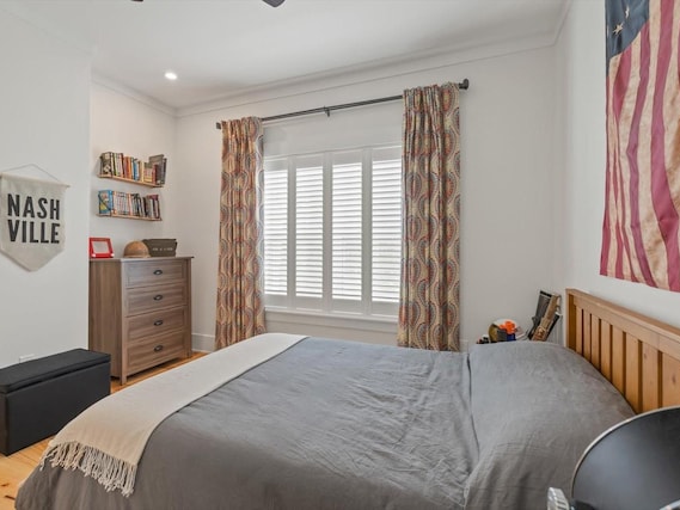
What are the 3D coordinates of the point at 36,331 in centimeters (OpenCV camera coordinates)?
(-224, 56, 252)

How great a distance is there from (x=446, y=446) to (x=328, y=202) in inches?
106

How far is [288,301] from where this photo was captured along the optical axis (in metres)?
3.71

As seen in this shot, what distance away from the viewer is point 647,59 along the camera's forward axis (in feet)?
3.78

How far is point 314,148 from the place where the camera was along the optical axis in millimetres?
3564

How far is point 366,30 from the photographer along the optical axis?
9.18ft

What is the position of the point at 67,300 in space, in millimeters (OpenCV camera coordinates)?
(-2180, 363, 2735)

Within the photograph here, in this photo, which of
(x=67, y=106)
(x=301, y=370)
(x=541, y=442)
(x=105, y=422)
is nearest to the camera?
(x=541, y=442)

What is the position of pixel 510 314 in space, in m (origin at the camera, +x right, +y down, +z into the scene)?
(1.41, 0.50, 3.00)

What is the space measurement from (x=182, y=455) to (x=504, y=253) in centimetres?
275

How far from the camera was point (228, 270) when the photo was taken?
379 centimetres

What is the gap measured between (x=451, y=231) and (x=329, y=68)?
1.92 metres

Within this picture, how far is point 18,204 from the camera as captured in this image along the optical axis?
239 cm

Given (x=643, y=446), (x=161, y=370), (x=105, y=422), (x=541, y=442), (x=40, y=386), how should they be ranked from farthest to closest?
(x=161, y=370) → (x=40, y=386) → (x=105, y=422) → (x=541, y=442) → (x=643, y=446)

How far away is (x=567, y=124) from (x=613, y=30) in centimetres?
113

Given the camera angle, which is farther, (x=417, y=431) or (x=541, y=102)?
(x=541, y=102)

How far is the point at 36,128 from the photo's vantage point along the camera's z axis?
251cm

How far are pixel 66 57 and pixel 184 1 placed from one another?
1.13 meters

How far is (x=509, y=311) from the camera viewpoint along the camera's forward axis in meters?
3.00

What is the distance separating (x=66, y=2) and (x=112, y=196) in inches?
63.3

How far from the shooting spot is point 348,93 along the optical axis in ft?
11.3

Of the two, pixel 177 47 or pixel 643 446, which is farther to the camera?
pixel 177 47
